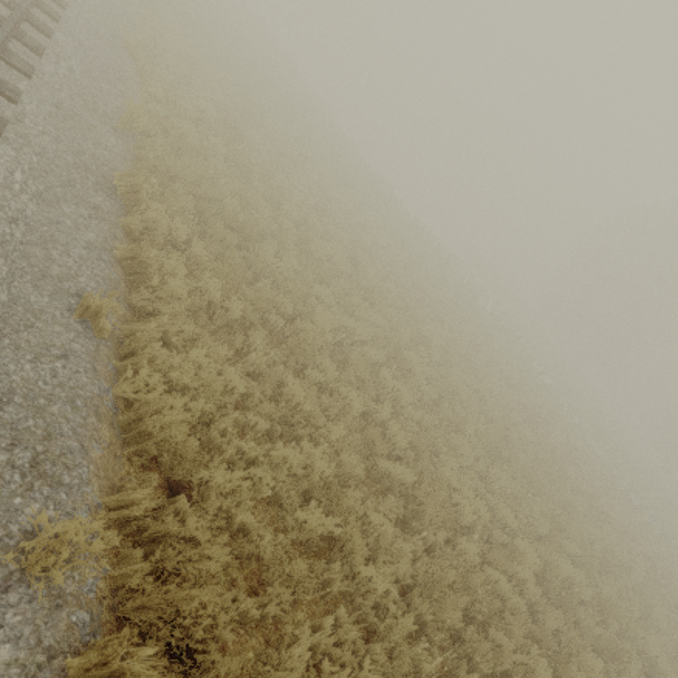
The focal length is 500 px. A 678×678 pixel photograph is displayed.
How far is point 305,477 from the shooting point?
262 inches

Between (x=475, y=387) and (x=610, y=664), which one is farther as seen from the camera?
(x=475, y=387)

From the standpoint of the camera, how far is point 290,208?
44.6ft

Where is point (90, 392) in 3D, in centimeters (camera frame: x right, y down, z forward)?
(-235, 54, 482)

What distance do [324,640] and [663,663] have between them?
10804 millimetres

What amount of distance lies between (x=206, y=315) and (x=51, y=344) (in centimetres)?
279

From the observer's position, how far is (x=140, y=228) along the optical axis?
757 cm

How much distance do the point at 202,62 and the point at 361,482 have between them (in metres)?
16.9

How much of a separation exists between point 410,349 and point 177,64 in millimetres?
10896

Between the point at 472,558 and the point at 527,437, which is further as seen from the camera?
the point at 527,437

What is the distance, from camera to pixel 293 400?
734 cm

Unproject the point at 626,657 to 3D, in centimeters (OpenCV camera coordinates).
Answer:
(595, 658, 918)

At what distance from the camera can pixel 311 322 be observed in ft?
33.2

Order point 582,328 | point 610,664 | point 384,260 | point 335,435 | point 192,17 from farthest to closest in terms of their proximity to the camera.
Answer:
point 582,328 > point 192,17 > point 384,260 > point 610,664 > point 335,435

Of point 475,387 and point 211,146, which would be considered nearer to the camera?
point 211,146

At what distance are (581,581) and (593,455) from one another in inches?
553

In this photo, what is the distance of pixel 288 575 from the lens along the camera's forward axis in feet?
17.4

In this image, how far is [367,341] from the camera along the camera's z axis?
11.6 metres

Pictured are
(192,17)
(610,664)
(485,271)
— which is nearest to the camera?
(610,664)

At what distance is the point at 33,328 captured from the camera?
486cm
